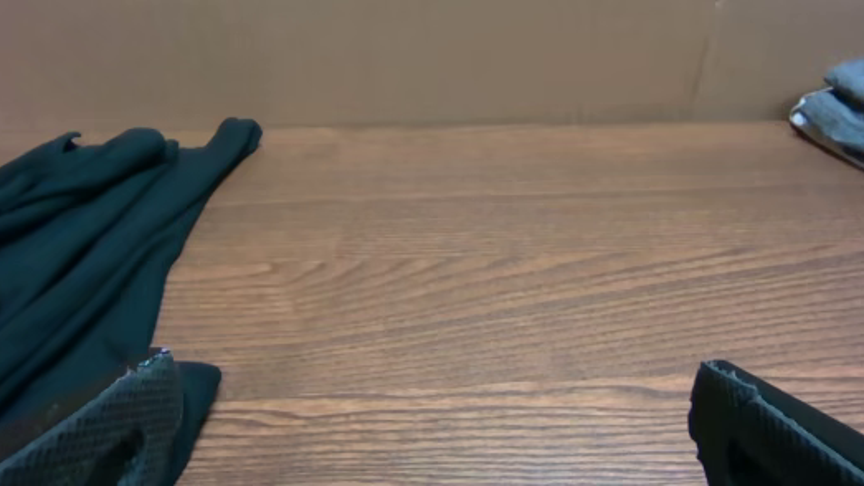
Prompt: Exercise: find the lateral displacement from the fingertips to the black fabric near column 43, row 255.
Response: left: 0.284 m

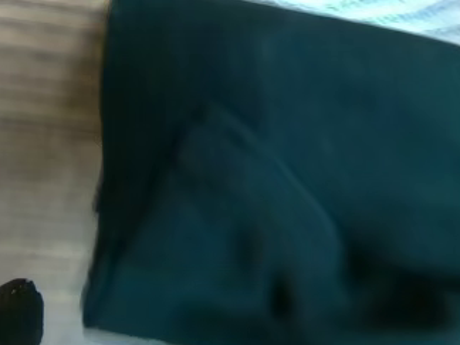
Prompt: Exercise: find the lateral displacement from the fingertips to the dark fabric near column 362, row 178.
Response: right: 0.035 m

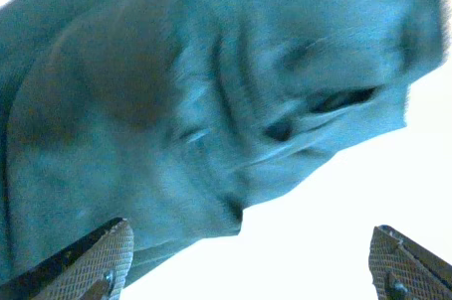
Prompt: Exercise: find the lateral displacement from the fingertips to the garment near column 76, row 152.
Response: left: 0.087 m

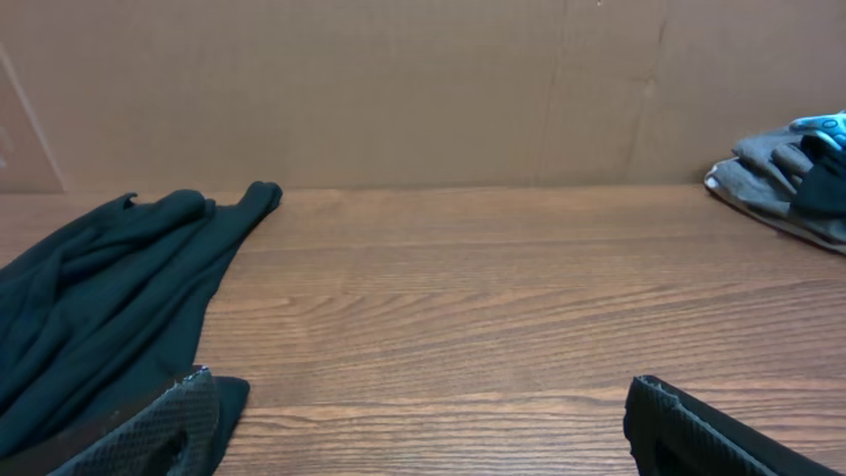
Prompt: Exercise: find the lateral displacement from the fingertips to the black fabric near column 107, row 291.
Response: left: 0.284 m

